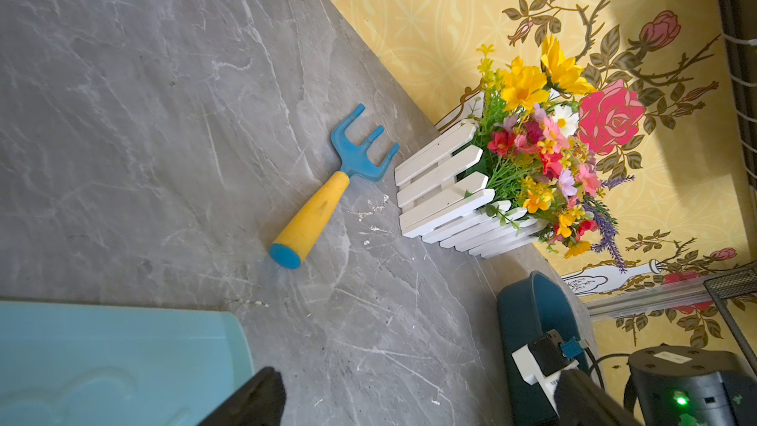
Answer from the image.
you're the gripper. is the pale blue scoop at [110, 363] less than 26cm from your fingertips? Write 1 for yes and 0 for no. 1
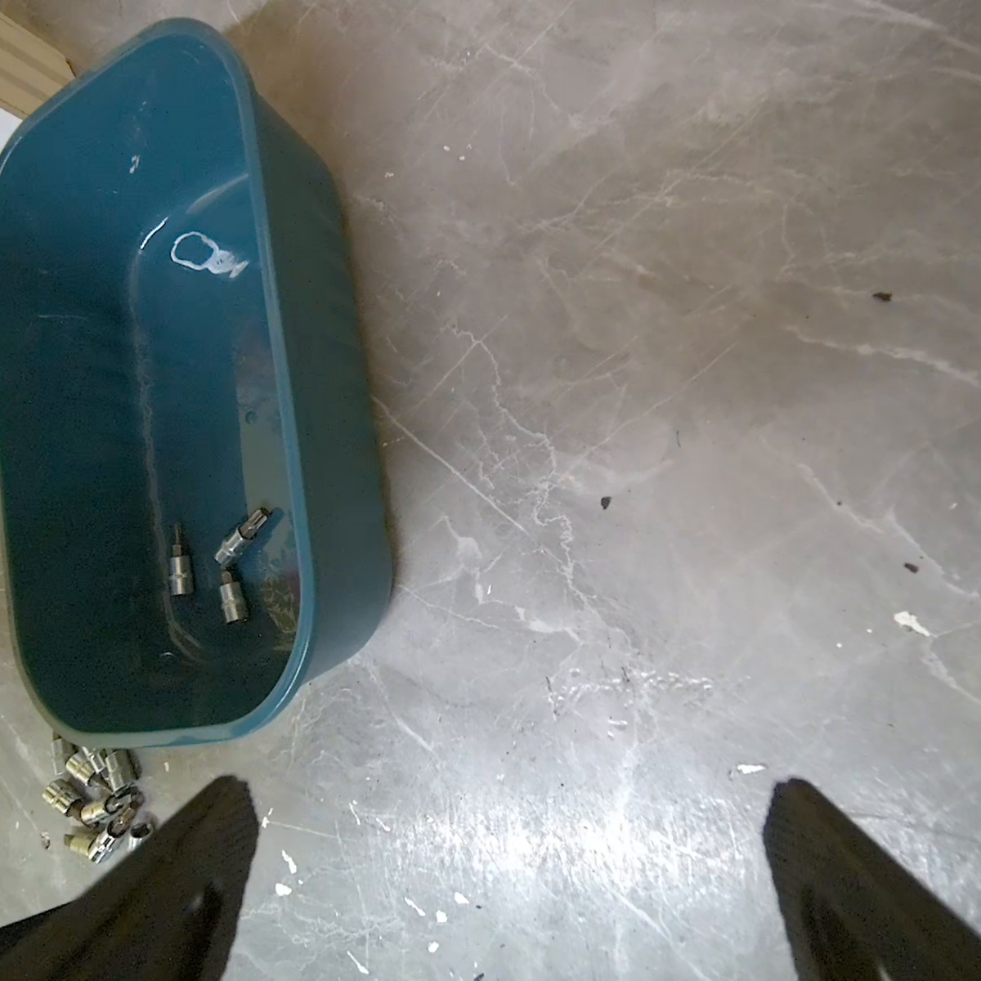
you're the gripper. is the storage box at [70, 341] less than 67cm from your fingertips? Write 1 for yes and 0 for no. 1
